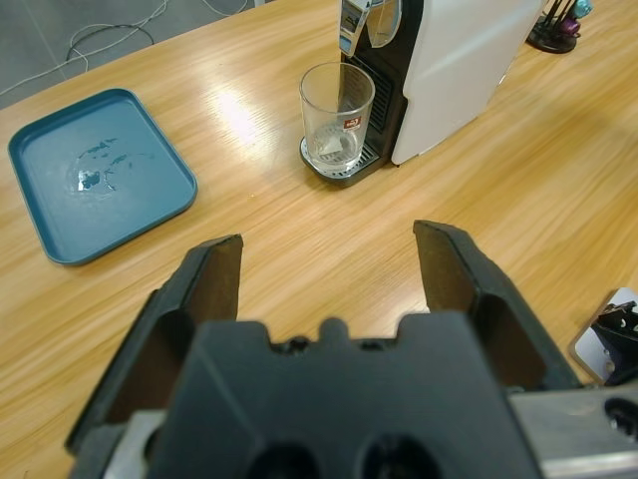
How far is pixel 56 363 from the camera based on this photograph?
0.27 m

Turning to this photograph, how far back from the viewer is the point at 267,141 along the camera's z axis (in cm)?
39.5

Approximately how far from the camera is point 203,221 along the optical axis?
0.34m

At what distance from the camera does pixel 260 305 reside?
0.30 meters

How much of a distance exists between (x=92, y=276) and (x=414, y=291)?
0.34 metres

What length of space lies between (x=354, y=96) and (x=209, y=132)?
0.666 feet

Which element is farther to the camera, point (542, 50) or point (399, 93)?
point (542, 50)

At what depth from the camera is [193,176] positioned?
13.94 inches

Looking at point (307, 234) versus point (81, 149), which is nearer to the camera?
point (307, 234)

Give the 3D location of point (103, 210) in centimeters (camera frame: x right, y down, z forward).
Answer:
(-25.6, -5.6, 33.9)

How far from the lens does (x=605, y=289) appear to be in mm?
324

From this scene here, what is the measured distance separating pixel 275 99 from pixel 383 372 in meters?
0.46

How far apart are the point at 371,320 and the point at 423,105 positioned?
0.748 ft

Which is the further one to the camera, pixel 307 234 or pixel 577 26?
pixel 577 26

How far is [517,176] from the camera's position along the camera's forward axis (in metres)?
0.39

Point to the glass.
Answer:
(336, 121)

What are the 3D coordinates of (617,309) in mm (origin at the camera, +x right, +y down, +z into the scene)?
(283, 50, 281)

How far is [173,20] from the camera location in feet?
5.66
